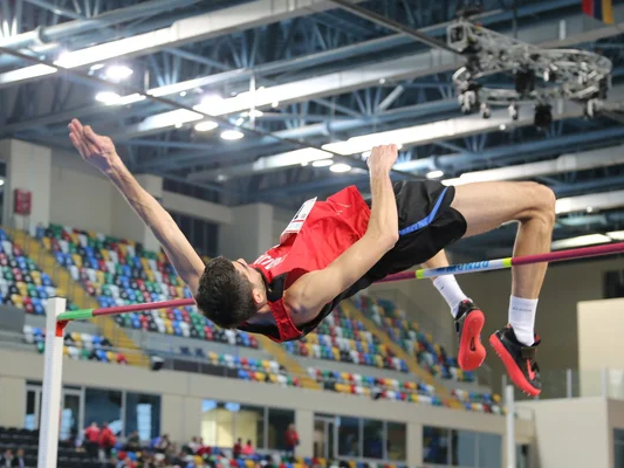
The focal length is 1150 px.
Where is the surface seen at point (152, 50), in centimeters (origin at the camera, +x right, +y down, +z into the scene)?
(-209, -241, 1513)

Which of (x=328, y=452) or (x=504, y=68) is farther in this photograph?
(x=328, y=452)

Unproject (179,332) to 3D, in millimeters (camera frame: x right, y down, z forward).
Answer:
(-2296, 1717, 19965)

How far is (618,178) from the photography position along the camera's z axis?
22681 mm

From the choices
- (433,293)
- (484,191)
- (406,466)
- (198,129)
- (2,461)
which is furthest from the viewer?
(433,293)

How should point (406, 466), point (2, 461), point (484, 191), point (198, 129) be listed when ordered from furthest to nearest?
point (406, 466), point (198, 129), point (2, 461), point (484, 191)

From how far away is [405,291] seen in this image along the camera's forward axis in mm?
26706

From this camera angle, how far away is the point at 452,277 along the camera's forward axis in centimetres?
534

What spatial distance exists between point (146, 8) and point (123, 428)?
6.64 m

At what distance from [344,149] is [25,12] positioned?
19.7ft

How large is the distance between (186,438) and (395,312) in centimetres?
881

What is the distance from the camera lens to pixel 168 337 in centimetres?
1961

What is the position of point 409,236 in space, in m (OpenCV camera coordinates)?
(0.37, 0.01, 4.43)

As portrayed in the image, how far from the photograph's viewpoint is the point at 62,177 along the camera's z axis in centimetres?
2121

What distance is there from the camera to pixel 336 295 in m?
4.16

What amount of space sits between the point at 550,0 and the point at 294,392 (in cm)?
861

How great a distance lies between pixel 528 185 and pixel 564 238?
23807 mm

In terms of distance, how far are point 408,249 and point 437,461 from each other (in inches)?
747

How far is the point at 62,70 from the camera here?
15643 millimetres

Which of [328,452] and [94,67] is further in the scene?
[328,452]

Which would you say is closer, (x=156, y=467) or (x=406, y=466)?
(x=156, y=467)

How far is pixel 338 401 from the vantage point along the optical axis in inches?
819

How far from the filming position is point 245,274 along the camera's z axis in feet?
13.6
